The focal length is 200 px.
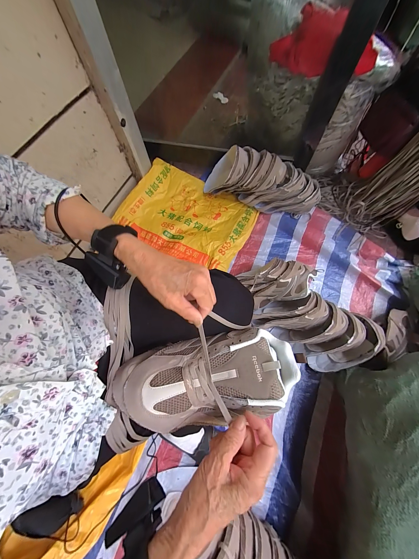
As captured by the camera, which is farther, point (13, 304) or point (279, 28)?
point (279, 28)

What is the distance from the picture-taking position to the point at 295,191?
2.613 feet

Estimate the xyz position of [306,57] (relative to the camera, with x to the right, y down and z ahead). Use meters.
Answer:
(0.283, -0.644, 0.585)

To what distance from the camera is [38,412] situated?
19.5 centimetres

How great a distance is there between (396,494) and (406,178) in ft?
2.818

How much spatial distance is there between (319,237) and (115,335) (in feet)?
2.709

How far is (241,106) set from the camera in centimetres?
114.2

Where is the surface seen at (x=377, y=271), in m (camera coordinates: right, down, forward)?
(0.651, -0.031, 0.780)

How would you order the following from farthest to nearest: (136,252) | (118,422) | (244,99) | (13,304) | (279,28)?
(244,99) → (279,28) → (118,422) → (136,252) → (13,304)

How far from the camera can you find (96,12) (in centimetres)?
49.0

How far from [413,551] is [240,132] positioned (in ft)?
4.656

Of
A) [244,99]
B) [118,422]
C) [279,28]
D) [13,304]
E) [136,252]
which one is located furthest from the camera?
[244,99]

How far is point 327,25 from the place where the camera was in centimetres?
50.4

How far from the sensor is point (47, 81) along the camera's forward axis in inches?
18.87

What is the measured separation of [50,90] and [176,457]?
1057mm

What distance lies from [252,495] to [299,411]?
55.6 centimetres

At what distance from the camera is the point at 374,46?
1.750 feet

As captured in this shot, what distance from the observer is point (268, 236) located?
0.875m

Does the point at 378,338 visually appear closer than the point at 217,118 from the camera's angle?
Yes

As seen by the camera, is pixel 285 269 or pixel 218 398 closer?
pixel 218 398

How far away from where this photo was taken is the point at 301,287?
2.064 ft

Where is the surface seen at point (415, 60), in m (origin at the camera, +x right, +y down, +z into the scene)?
(0.593, -0.631, 0.579)

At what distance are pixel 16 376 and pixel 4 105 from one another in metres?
0.582
